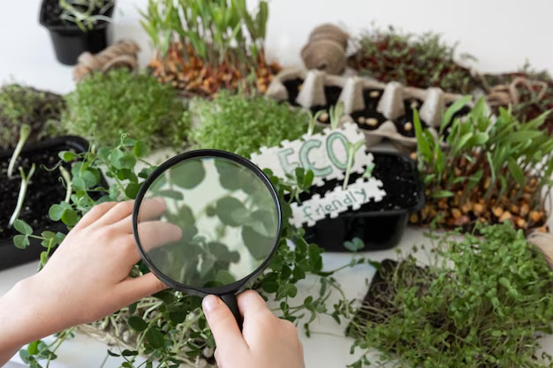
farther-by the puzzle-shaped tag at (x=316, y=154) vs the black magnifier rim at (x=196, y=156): 20cm
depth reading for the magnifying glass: 58cm
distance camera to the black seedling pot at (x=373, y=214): 75cm
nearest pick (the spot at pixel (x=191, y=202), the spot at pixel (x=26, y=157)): the spot at pixel (x=191, y=202)
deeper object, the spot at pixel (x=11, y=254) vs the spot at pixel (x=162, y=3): the spot at pixel (x=162, y=3)
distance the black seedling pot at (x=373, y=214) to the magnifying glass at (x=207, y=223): 22cm
